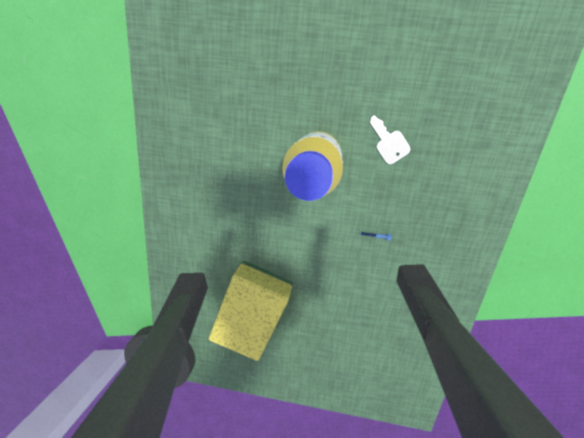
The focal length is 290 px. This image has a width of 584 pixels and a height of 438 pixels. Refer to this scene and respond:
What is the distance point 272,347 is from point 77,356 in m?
1.475

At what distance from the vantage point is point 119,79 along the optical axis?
280mm

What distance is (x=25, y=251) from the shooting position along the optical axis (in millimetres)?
1189

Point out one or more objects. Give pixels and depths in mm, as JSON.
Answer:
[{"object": "bottle", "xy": [313, 166], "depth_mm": 180}, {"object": "bolt", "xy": [378, 235], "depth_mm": 289}, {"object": "key", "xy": [390, 142], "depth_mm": 260}, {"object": "sponge", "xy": [250, 310], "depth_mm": 308}]

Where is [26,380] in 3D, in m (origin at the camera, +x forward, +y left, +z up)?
(1.481, 1.344, -0.819)

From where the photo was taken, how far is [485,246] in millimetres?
283

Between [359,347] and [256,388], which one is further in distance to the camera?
[256,388]

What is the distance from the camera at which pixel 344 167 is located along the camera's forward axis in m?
0.276

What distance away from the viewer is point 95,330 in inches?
50.67

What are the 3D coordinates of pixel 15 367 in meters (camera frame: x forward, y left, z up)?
(1.455, 1.376, -0.737)

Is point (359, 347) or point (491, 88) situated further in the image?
point (359, 347)

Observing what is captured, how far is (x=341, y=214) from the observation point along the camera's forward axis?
0.293 metres

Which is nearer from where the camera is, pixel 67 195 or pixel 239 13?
pixel 239 13

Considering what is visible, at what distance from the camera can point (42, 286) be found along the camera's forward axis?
48.86 inches

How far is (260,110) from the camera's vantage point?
270mm

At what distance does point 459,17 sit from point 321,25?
10.6cm

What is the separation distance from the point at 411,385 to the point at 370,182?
0.841ft

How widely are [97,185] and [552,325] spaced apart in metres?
1.317
